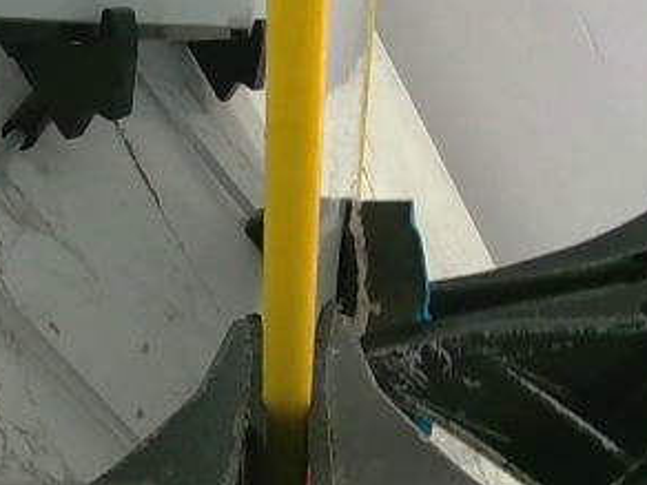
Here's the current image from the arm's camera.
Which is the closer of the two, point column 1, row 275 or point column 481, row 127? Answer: point column 1, row 275
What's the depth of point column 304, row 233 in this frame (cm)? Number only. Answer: 9.3
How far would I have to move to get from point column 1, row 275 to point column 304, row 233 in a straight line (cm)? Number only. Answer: 15.5
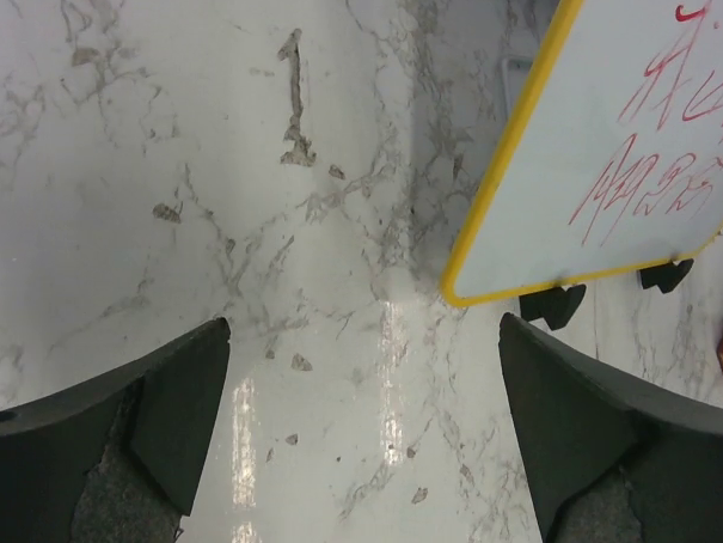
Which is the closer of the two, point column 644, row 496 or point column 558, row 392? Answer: point column 644, row 496
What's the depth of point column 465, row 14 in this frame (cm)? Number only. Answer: 27.4
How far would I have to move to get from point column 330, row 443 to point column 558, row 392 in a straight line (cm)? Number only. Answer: 14.3
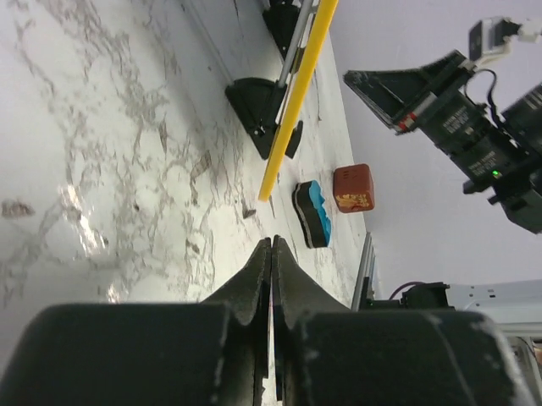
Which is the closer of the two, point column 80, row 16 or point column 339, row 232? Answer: point column 80, row 16
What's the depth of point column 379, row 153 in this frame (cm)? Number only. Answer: 82.4
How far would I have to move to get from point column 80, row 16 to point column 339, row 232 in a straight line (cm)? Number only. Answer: 45.4
